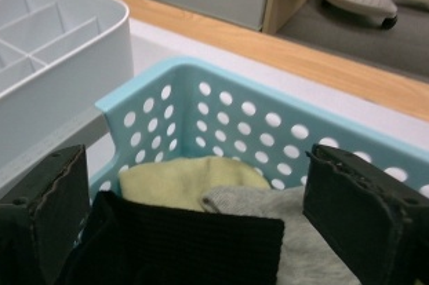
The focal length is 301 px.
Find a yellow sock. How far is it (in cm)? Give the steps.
Pixel: (183, 178)
Edge pixels: (120, 190), (264, 178)
Apparent span = sqrt((264 - 120)**2 + (190 - 178)**2) = 144 px
Actual span ~ 8.9 cm
Depth = focal length * actual span / apparent span = 301 * 8.9 / 144 = 18.6 cm
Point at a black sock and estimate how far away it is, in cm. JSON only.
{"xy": [183, 252], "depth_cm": 14.5}
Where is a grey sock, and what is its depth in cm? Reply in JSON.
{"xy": [301, 252], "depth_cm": 15.0}
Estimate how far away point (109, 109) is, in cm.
15.4
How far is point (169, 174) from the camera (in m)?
0.18
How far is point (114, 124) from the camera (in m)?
0.16
